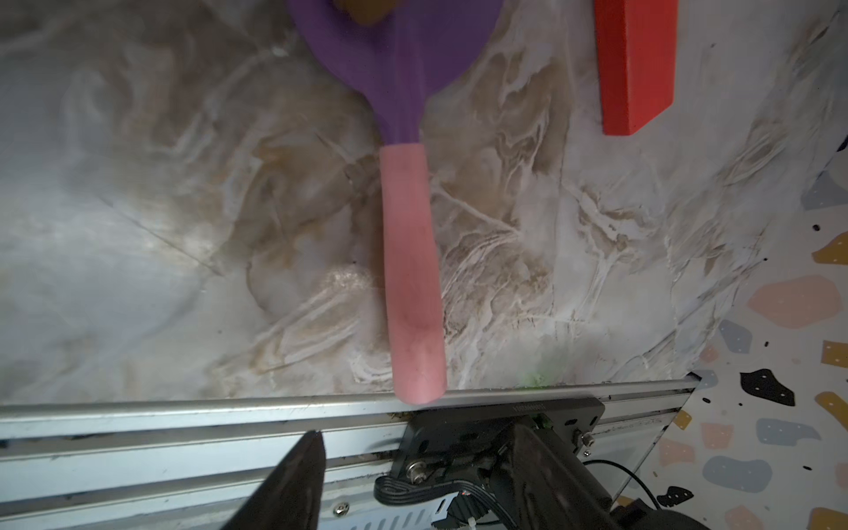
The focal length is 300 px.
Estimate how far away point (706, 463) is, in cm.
36.2
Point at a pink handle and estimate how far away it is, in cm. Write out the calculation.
Position in the image: (413, 288)
Edges: (402, 144), (421, 403)
Size in pixels = √((421 − 402)² + (403 − 144)²) = 260 px
True size ≈ 9.9 cm
Depth = focal length × true size / size in pixels = 300 × 9.9 / 260 = 11.4 cm
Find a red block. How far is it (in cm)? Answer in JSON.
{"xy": [634, 24], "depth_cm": 12.1}
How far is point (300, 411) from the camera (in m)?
0.147
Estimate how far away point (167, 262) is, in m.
0.101
